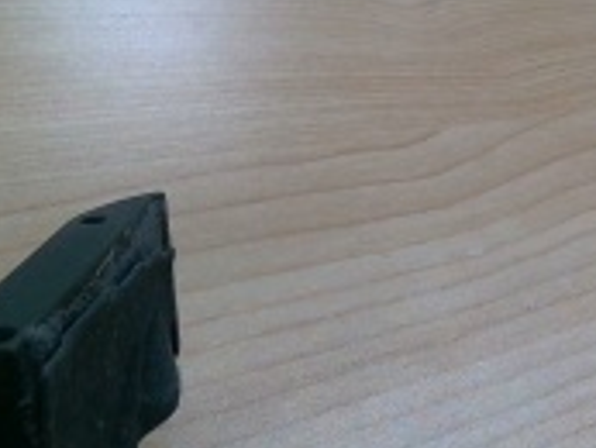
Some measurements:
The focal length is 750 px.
A string stretched from the point at x=125, y=156 to the point at x=201, y=291 would measure 35 millimetres.
A string stretched from the point at x=349, y=260 to the point at x=156, y=325 would measure 58 millimetres.
A string stretched from the point at x=304, y=342 to the point at x=504, y=373 would measure 37 millimetres.
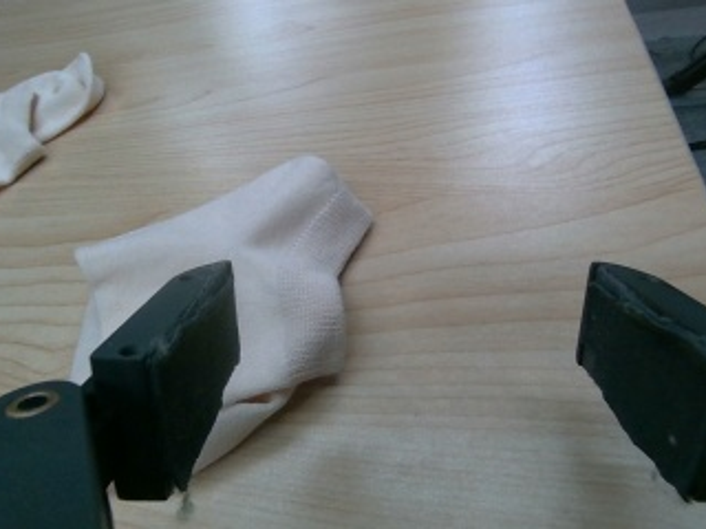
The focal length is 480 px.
A string stretched from the point at x=576, y=250 to the point at x=239, y=109 would measure 179 millimetres.
A string stretched from the point at x=144, y=239 to the point at x=433, y=344 would measure 107 millimetres.
A string stretched from the point at x=252, y=142 to the point at x=140, y=241 would measure 77 millimetres.
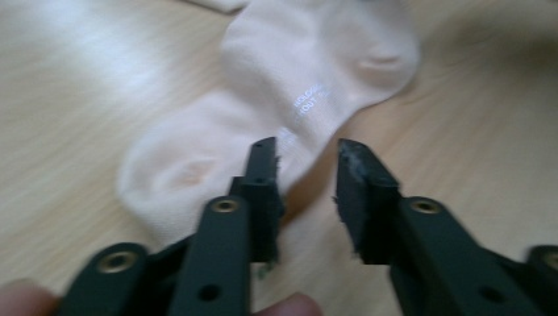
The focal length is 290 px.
A string stretched from the point at x=216, y=45 to the point at x=332, y=65 would measure 81 millimetres.
A string stretched from the point at x=250, y=59 to the point at x=429, y=37 would measure 131 millimetres.
A string stretched from the point at x=538, y=96 to the point at x=499, y=38 would measure 54 millimetres.
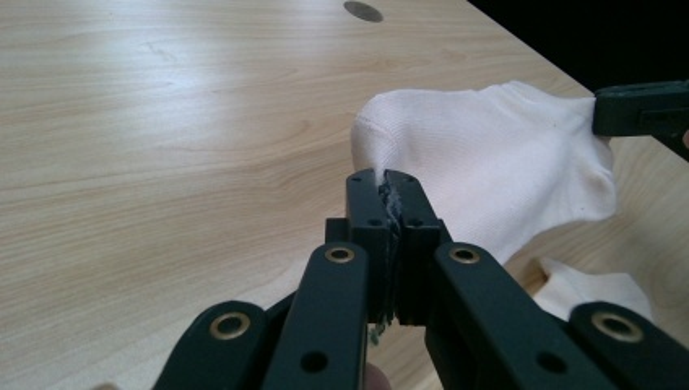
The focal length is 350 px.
A string stretched from the point at x=320, y=119 to the point at x=52, y=176 would measure 158 millimetres.
A string stretched from the point at x=44, y=148 to the point at x=135, y=291 would measure 94 millimetres.
A string stretched from the point at x=623, y=108 to the point at x=389, y=56 would measure 217 millimetres.
